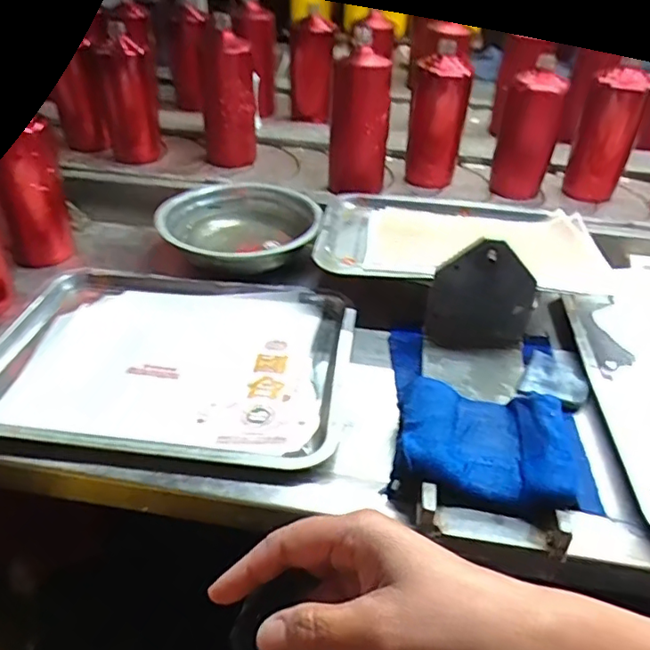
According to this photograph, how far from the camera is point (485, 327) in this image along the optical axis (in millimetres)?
567

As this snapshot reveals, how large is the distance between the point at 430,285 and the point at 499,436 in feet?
0.575

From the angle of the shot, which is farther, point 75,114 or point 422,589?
point 75,114

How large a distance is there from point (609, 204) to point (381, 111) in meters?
0.389

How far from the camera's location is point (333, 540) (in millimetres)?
263

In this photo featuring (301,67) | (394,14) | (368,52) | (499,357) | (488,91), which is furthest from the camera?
(394,14)

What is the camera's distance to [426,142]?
85.4 centimetres

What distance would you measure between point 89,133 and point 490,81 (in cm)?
85.5

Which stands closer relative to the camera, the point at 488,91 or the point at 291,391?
the point at 291,391

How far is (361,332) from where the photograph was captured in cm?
60.3

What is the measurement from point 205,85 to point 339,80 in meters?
0.231

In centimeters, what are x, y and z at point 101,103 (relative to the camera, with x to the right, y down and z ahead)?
(-35.3, -34.9, 88.8)

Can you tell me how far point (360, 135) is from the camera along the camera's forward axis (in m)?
0.799

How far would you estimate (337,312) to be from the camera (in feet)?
2.002

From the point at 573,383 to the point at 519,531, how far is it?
0.642 feet

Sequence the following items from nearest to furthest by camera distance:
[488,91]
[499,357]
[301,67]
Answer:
[499,357], [301,67], [488,91]

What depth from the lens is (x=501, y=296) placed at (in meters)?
0.544

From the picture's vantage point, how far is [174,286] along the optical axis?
2.147 feet

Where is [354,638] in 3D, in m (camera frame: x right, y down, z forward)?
(0.012, 0.131, 0.235)

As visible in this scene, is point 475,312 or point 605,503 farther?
point 475,312

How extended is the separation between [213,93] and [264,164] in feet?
0.433

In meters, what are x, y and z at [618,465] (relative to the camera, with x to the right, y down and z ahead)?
(0.249, 0.119, 0.479)

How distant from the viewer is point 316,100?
1.052 metres
